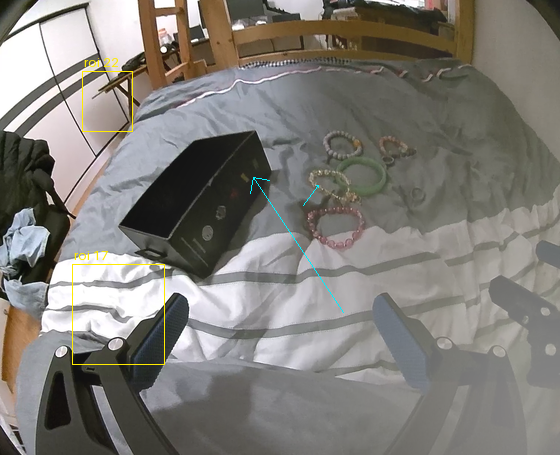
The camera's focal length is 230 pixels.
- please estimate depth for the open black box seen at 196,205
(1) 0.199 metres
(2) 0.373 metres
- 1
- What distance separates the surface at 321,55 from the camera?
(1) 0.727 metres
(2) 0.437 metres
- 1
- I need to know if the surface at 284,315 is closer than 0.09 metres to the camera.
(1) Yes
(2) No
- 2
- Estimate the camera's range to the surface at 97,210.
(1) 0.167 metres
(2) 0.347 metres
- 2
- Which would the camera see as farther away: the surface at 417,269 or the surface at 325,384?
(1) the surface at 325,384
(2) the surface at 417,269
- 2
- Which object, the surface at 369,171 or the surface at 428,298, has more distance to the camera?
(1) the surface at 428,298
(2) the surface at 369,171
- 2
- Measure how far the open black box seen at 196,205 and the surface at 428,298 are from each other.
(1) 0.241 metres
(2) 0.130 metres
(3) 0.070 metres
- 1
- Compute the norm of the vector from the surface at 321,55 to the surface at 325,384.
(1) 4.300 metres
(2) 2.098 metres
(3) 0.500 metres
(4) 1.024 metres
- 4
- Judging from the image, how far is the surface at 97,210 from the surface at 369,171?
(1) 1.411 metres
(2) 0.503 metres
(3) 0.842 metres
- 2
